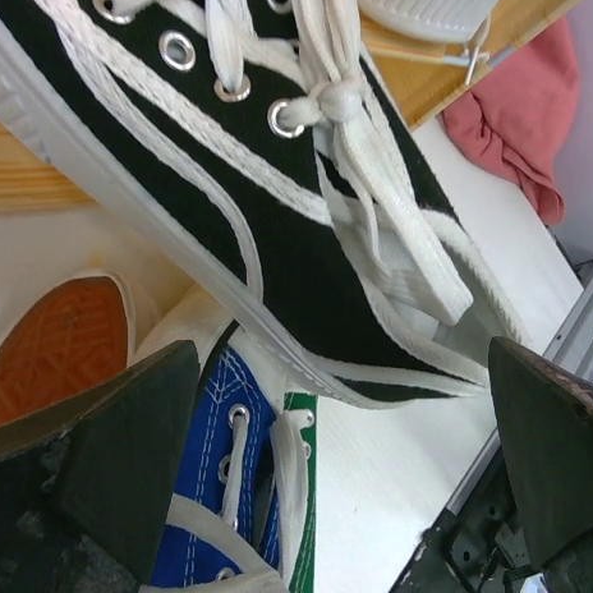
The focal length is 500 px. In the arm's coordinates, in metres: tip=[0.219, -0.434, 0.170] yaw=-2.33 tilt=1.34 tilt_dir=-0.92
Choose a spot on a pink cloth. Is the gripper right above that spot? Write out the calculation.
Pink cloth: pixel (510, 123)
Spot straight below the gripper: (341, 349)
Error right in the image ≈ 0.272 m
Error up in the image ≈ 0.298 m
Image right, in the arm's axes = (cos(yaw), sin(yaw)) = (cos(-2.33), sin(-2.33)) = (-0.688, -0.725)
Image up, in the arm's axes = (-sin(yaw), cos(yaw)) = (0.725, -0.688)
Move = error right · image right + error up · image up = 0.272 · (-0.688, -0.725) + 0.298 · (0.725, -0.688) = (0.029, -0.402) m
Target = tip + move = (0.219, -0.434) + (0.029, -0.402) = (0.248, -0.836) m
Length of the move = √(0.029² + (-0.402)²) = 0.403 m
Lined up (within 0.02 m)? 0.403 ≥ 0.02, so no
